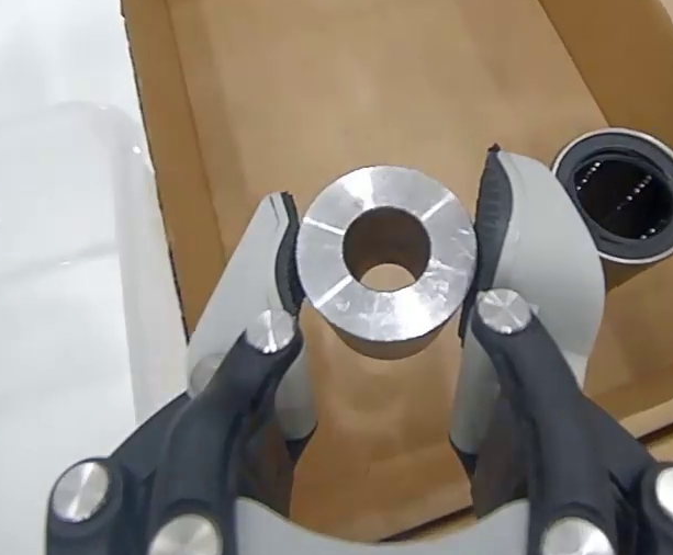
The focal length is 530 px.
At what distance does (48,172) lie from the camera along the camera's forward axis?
0.648 ft

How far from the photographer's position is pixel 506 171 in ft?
0.347

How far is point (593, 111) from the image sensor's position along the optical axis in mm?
247

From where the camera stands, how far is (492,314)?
0.089 m

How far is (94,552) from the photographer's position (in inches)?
2.88

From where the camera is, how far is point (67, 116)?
0.560ft

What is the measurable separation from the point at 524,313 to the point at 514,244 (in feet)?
0.050

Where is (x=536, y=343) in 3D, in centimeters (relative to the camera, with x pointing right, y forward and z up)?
(3.2, 8.4, -1.1)

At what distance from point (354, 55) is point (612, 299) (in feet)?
0.593

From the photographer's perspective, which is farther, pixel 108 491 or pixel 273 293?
pixel 273 293

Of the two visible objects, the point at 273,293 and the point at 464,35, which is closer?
the point at 273,293

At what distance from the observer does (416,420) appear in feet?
0.750

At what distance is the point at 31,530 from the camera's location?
0.243 m

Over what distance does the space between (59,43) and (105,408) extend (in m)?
0.205

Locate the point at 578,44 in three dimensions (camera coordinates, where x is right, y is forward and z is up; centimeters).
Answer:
(12.4, 24.7, 12.1)

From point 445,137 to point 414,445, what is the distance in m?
0.144

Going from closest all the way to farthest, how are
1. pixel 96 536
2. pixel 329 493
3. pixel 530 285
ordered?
pixel 96 536 < pixel 530 285 < pixel 329 493

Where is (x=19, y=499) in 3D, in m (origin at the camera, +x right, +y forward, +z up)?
(-0.132, 0.246, -0.092)

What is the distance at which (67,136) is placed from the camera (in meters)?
0.179

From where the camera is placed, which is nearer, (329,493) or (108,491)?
(108,491)

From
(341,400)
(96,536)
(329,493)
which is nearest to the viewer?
(96,536)

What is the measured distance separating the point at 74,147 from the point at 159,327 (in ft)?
0.250

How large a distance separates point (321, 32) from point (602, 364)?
0.725ft
